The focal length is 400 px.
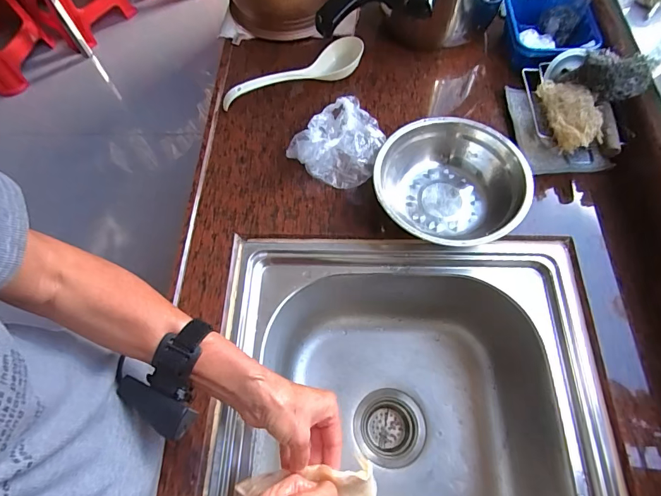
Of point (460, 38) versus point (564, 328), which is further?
point (460, 38)

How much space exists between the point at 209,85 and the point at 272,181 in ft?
7.450

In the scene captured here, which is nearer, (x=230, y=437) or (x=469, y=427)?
(x=230, y=437)

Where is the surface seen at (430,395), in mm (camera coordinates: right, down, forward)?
(158, 233, 629)

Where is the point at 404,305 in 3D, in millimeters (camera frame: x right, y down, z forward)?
(120, 92, 638)

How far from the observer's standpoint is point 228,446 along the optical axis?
0.431 m

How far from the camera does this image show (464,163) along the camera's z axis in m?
0.525

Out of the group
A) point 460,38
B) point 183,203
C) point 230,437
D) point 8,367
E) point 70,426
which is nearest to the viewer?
point 8,367

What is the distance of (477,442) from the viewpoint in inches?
23.35

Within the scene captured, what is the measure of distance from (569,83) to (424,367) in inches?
18.23

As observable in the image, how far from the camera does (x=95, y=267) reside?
340 millimetres

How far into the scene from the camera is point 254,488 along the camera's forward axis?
376 millimetres

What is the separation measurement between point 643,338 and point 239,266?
0.490 m

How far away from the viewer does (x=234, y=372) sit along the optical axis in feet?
1.137

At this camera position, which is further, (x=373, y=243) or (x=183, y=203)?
(x=183, y=203)

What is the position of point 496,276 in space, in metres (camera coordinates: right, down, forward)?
(0.215, 0.037, 0.514)

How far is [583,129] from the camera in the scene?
489 mm

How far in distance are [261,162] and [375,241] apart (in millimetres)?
206

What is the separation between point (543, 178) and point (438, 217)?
168 millimetres

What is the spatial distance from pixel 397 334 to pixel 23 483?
51.5cm

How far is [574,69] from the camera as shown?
540mm

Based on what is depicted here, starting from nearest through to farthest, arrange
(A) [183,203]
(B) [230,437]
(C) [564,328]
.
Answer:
(B) [230,437]
(C) [564,328]
(A) [183,203]

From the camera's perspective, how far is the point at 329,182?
55.4 cm
